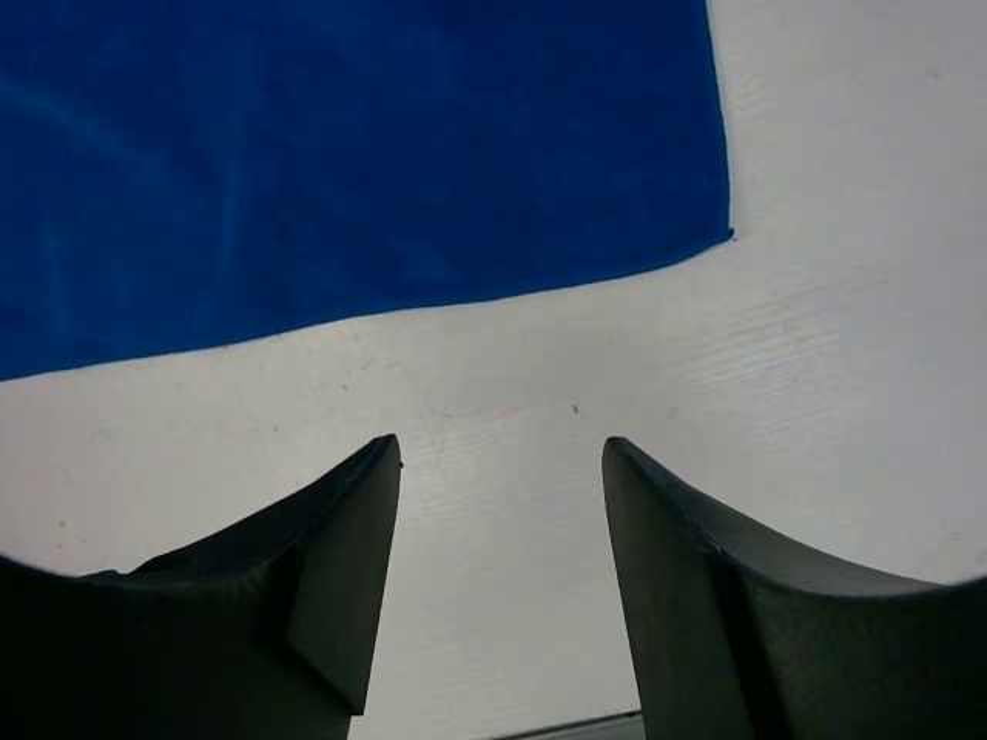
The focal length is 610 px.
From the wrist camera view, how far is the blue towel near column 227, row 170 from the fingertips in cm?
22.0
